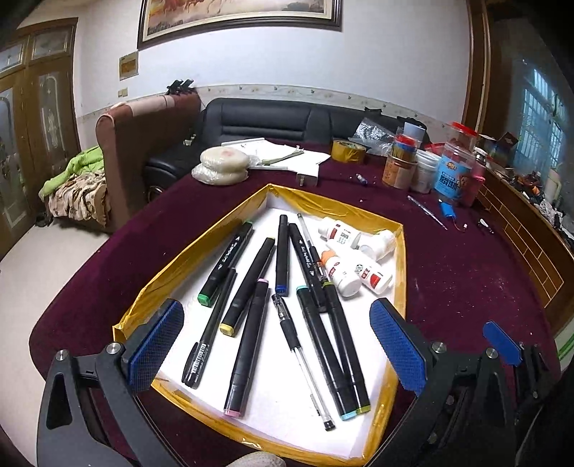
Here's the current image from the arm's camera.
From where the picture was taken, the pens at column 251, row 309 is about 202 mm away.
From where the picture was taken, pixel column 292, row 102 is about 1425 mm away.
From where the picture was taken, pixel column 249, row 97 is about 1551 mm away.
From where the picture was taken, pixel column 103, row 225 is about 1214 mm away.
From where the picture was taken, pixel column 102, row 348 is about 148 mm away.
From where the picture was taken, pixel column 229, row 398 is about 134 mm away.
